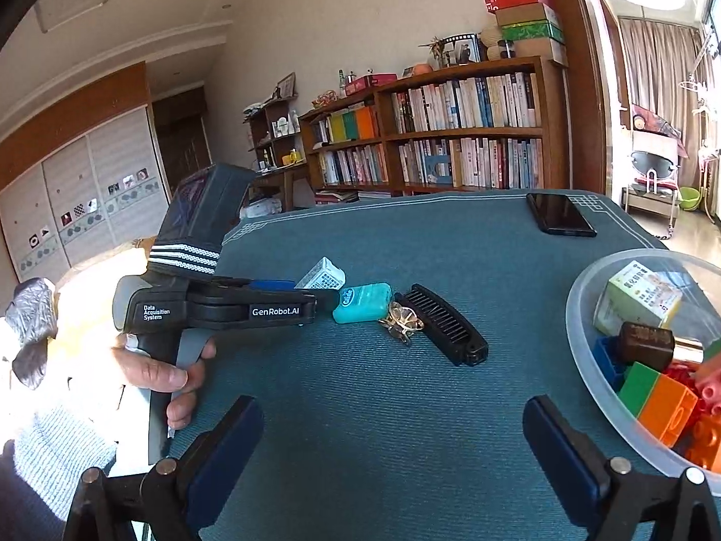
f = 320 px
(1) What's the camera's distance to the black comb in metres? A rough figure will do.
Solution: 0.23
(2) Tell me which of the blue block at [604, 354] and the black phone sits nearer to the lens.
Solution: blue block
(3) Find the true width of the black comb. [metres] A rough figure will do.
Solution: 0.03
